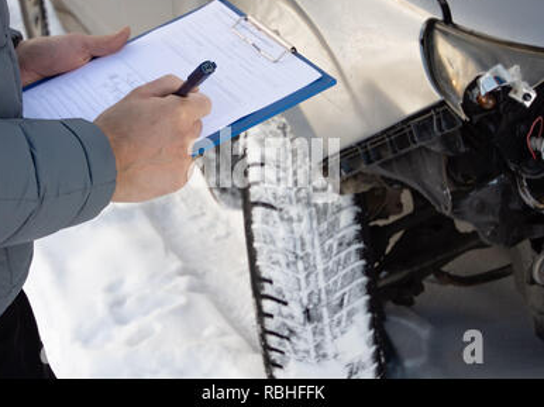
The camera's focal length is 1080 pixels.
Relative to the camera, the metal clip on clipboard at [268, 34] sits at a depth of 117.9 cm.
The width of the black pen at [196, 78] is 1.2 cm.
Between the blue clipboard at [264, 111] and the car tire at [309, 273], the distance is 43.8 cm.
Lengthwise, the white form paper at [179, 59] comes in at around 30.5 cm.
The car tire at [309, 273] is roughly 16.5 cm across.
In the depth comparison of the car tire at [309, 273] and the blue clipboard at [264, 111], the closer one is the blue clipboard.
